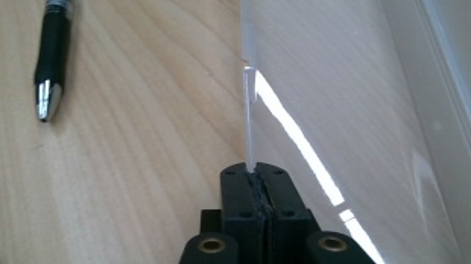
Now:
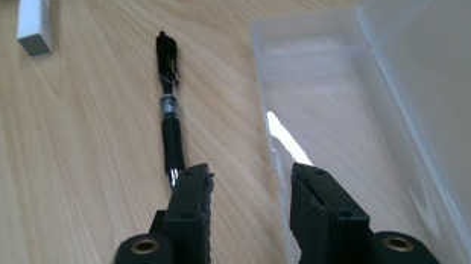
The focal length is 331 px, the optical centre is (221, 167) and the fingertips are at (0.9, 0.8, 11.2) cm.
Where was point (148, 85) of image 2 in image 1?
out of view
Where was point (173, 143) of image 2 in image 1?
[53, 45]
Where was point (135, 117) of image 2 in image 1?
[17, 13]
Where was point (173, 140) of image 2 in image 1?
[54, 42]
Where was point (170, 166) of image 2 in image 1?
[43, 73]
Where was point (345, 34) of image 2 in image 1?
out of view
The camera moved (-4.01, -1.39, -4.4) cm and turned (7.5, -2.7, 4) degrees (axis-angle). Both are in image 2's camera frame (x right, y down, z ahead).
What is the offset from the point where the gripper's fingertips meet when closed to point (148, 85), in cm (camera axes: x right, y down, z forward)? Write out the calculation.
In image 1: out of view, so can't triangulate
Depth ≈ 23.4 cm
Right of the camera = (x - centre x) · depth / focal length = (148 - 221) · 23.4 / 331 = -5.2 cm
Down from the camera = (y - centre y) · depth / focal length = (85 - 167) · 23.4 / 331 = -5.8 cm
Offset = (right, down, depth) - fingertips = (-5.2, -5.8, 23.4) - (0.9, 0.8, 11.2) = (-6.1, -6.6, 12.2) cm
Between the fingers? no
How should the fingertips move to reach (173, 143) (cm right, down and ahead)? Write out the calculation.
In image 1: (53, 45)
Lens distortion: small
Without the rotation = (53, 45) rotated by (-7.5, 2.7, -4) degrees = (72, 105)
Disparity in x = 72 - 173 = -101 px
Pixels from centre = 72 - 221 = -149 px
Depth = (focal length · move right - pixels from centre · move ahead) / disparity = (331 · (-4.01) - (-149) · (-4.4)) / (-101) = (-1327.31 - 655.6) / (-101) = -1982.91 / (-101) = 19.6 cm
Right of the camera = (x - centre x) · depth / focal length = (173 - 221) · 19.6 / 331 = -2.8 cm
Down from the camera = (y - centre y) · depth / focal length = (143 - 167) · 19.6 / 331 = -1.4 cm
Offset = (right, down, depth) - fingertips = (-2.8, -1.4, 19.6) - (0.9, 0.8, 11.2) = (-3.7, -2.2, 8.4) cm
Between the fingers? no
